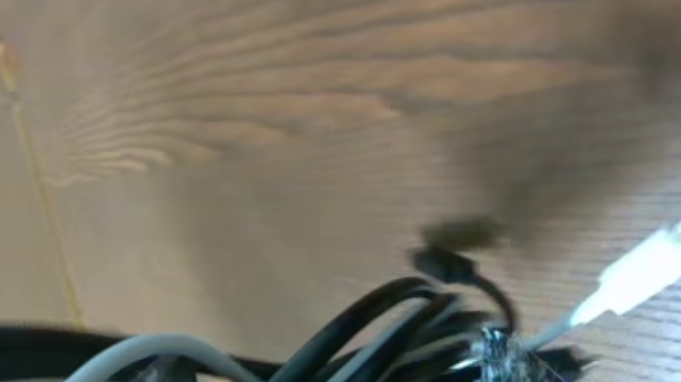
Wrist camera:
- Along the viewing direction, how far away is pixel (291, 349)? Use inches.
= 15.1
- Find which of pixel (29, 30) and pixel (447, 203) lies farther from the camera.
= pixel (29, 30)
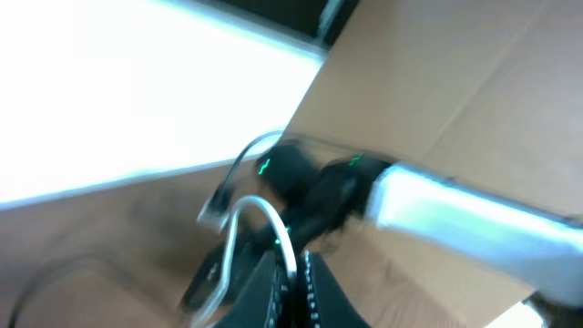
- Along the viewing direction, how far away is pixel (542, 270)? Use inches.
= 9.2
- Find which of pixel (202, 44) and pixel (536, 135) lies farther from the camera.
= pixel (536, 135)
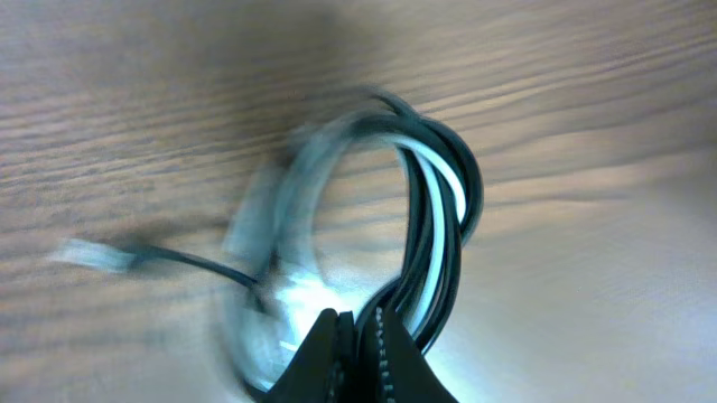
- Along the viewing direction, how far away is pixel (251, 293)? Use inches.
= 7.6
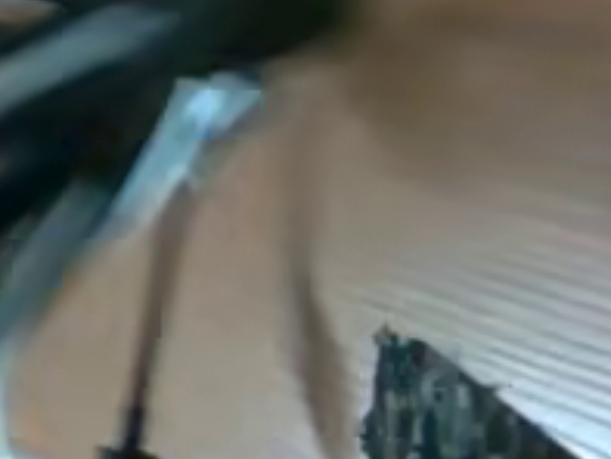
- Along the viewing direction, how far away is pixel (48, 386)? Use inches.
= 12.4
